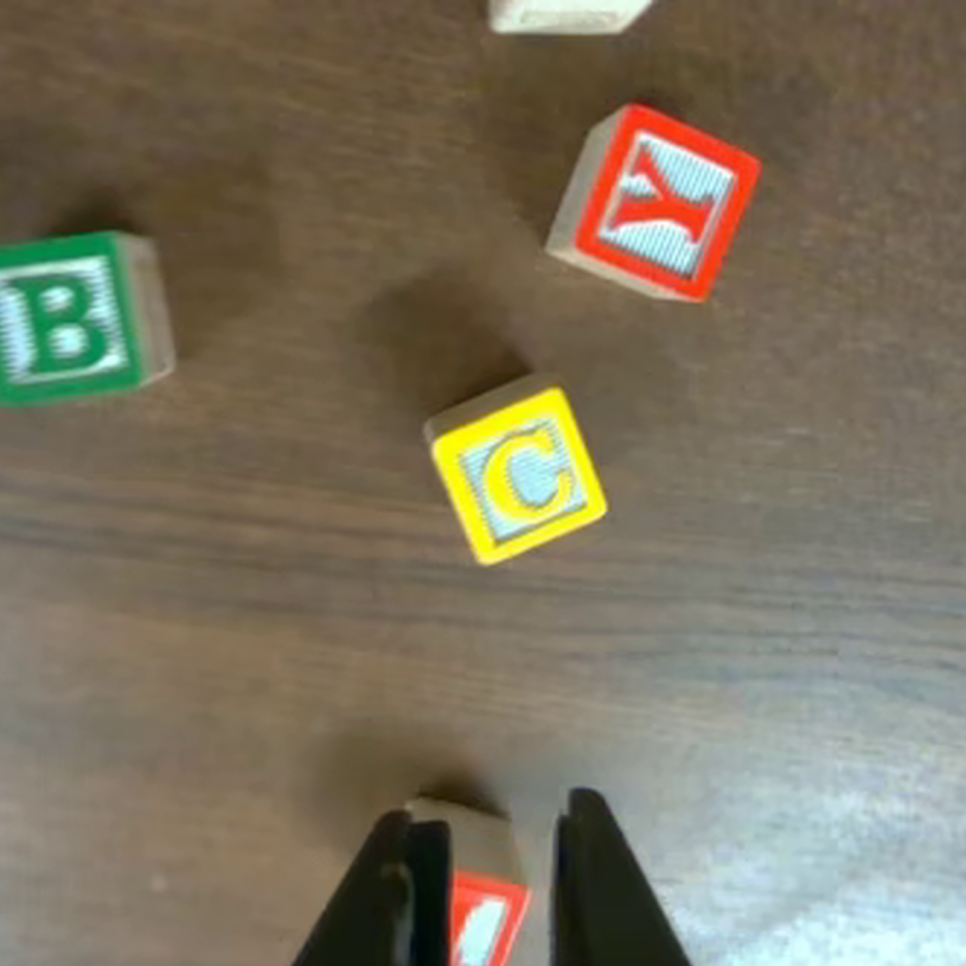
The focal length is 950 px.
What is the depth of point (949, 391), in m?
0.235
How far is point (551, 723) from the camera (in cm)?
24.8
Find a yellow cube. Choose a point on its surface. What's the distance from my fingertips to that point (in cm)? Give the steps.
Where the fingertips would meet: pixel (457, 860), depth ≈ 9.5 cm
Yellow cube: pixel (507, 446), depth ≈ 19.8 cm
Forward = object depth - fingertip depth = 19.8 - 9.5 = 10.3 cm
Right of the fingertips ≈ 0.9 cm
Down from the fingertips ≈ -5.0 cm
Total distance = sqrt(forward^2 + right^2 + down^2) = sqrt(10.3^2 + 0.9^2 + (-5.0)^2) = 11.5 cm
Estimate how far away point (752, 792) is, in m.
0.259
